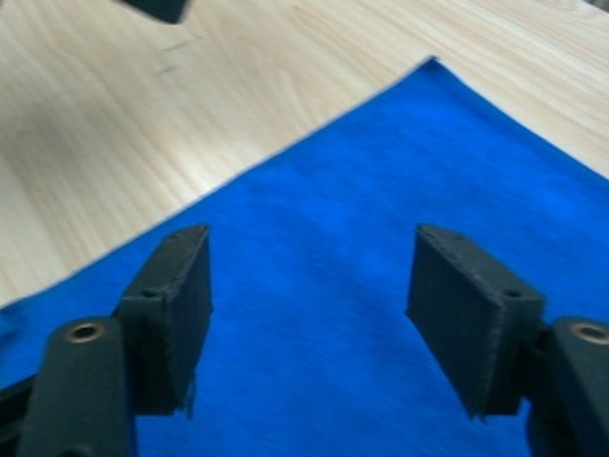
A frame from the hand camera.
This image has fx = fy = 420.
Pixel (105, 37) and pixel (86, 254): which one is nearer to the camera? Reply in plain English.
In this photo, of pixel (105, 37) and pixel (86, 254), the one closer to the camera is pixel (86, 254).
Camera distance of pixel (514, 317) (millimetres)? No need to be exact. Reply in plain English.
The distance between the lens and pixel (514, 317) is 73 mm.
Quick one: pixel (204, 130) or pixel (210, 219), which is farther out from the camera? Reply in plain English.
Between pixel (210, 219) and pixel (204, 130), the object deeper in the scene is pixel (204, 130).
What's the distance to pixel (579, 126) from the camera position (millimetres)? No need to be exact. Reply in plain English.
The image puts pixel (579, 126) at a depth of 263 mm.
